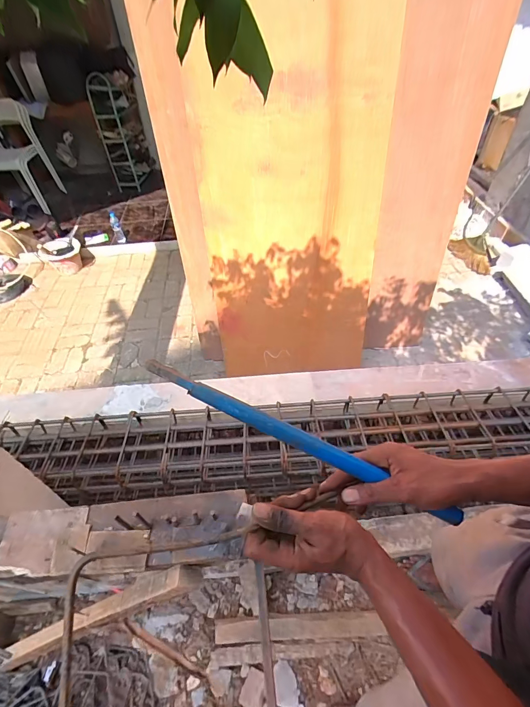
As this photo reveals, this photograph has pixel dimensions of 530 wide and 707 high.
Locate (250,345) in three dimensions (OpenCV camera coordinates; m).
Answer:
(-0.077, -0.042, 1.878)

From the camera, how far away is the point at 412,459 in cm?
40.3

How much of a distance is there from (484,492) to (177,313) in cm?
249.8

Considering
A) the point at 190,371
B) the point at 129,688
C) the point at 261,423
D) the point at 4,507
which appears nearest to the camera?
the point at 261,423

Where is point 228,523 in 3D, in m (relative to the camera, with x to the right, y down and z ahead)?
(-0.070, 0.326, 0.672)

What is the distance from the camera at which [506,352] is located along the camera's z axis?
2132 millimetres

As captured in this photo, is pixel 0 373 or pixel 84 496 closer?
pixel 84 496

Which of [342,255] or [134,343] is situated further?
[134,343]

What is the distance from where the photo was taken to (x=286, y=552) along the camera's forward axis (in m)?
0.372

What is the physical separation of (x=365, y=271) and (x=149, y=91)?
47.81 inches

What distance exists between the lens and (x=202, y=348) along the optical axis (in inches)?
87.24

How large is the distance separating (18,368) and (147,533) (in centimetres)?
224.8

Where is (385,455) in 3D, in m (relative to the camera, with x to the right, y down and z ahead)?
(0.145, 0.123, 0.422)

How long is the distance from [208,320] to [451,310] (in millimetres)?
1671

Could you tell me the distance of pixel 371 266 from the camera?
1.721 metres

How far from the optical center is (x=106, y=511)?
0.708m

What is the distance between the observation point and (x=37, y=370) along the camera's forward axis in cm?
233.3

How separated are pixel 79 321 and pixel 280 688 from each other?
247.5 centimetres

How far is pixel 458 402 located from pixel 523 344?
1.176 meters

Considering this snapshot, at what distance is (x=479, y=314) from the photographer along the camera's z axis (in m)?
2.395

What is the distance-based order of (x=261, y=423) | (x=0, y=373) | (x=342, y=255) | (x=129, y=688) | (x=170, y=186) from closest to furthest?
(x=261, y=423) → (x=129, y=688) → (x=342, y=255) → (x=170, y=186) → (x=0, y=373)

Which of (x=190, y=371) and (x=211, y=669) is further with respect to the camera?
(x=190, y=371)

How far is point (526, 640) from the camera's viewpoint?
36.8cm
